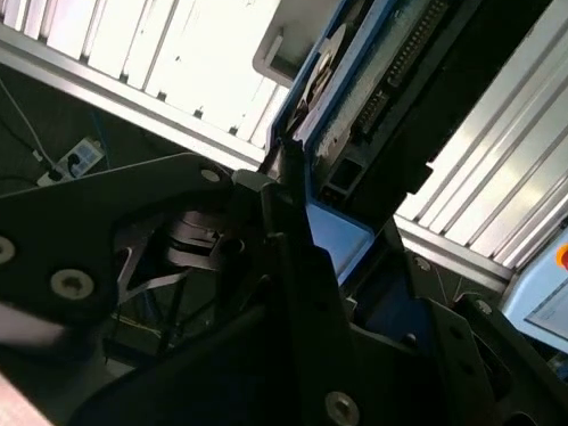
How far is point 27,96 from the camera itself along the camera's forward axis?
1.30 meters

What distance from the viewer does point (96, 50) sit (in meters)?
0.44

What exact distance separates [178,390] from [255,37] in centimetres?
41.7

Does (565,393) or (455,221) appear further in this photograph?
(455,221)

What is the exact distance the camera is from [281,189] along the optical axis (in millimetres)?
116

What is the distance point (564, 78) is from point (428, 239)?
226 mm

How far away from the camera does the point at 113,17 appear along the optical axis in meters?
0.43

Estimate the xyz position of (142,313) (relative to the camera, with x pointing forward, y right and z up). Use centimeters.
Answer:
(159.9, -49.5, -35.4)

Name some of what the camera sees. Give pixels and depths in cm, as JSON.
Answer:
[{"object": "disk", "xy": [393, 73], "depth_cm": 10.9}]

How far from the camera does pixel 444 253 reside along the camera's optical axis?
0.56 m

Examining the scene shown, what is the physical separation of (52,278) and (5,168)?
157.5 cm

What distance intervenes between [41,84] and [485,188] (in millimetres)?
1238

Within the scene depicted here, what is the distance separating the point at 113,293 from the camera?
6.9cm

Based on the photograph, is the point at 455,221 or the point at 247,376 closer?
the point at 247,376

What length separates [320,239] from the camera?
12.3cm

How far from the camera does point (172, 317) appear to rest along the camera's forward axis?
4.307 feet

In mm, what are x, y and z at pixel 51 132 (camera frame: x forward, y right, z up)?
(1346, -682, 236)

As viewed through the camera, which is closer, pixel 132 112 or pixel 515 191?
pixel 132 112
